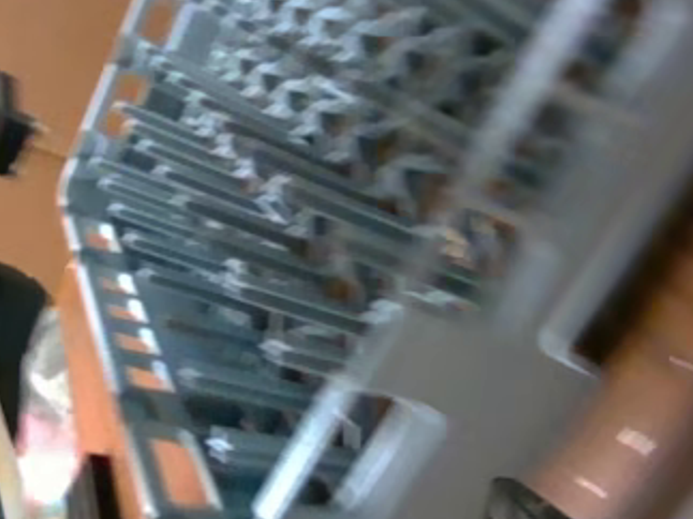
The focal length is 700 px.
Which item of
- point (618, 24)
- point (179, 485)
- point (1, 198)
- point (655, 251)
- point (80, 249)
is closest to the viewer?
point (618, 24)

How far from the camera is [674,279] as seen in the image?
0.884 feet

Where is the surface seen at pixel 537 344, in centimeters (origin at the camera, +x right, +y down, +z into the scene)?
(6.6, 3.0, 25.8)

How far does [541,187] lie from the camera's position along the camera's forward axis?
0.23 m

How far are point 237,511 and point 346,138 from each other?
21.9 cm

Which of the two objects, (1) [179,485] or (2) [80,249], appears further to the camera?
(2) [80,249]

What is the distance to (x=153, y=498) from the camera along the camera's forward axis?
319 millimetres

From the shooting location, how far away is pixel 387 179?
1.233ft

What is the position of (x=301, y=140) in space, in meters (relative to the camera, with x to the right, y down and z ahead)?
(-0.032, -0.078, 0.465)

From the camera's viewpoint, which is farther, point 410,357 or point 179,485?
point 179,485

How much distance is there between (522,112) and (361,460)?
0.14 meters

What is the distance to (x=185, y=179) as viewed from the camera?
0.46 meters

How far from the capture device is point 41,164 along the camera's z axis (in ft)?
2.66

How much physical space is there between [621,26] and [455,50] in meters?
0.15

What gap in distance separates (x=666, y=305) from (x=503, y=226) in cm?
7.6

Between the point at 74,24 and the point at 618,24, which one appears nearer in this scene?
the point at 618,24

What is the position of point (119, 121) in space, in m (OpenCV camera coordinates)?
(-0.212, -0.129, 0.628)

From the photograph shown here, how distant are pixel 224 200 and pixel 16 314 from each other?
0.866 ft

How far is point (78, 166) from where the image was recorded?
0.63 m

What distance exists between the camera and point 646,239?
0.859ft

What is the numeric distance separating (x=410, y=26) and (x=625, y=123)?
0.20 m

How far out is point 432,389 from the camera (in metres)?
0.25

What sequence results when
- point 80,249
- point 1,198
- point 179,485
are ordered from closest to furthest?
point 179,485
point 80,249
point 1,198
